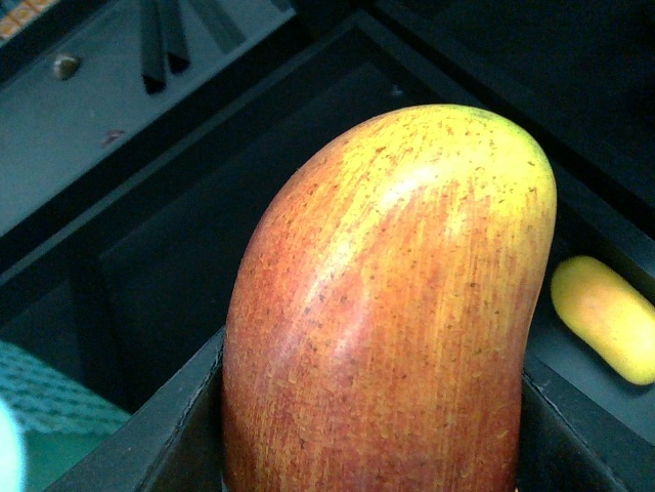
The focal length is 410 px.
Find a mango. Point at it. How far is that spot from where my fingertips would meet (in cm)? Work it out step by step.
Where the fingertips would meet: at (359, 342), depth ≈ 10.0 cm
Mango: at (389, 297), depth ≈ 6.1 cm
Forward = object depth - fingertip depth = 6.1 - 10.0 = -3.9 cm
Right of the fingertips ≈ 0.1 cm
Down from the fingertips ≈ -1.6 cm
Total distance = √(forward² + right² + down²) = √((-3.9)² + 0.1² + (-1.6)²) = 4.2 cm
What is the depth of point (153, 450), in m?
0.06
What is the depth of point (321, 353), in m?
0.06
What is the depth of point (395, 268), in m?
0.06
